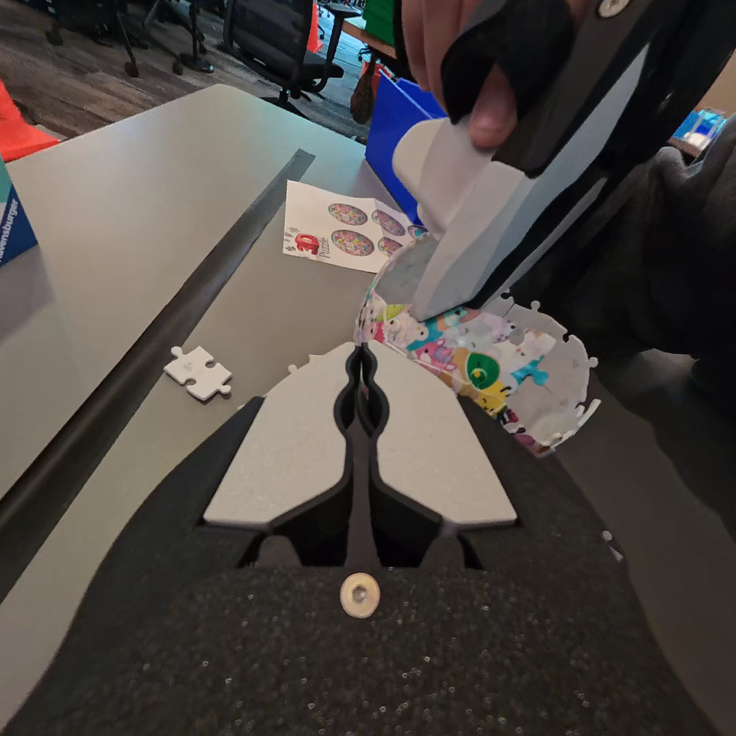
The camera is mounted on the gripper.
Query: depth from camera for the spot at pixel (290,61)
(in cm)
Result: about 162.1 cm
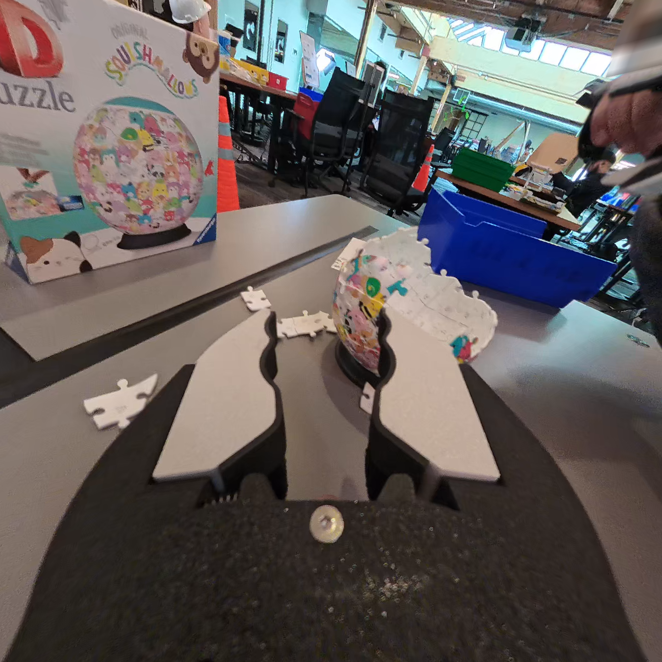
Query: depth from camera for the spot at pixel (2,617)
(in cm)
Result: about 10.6 cm
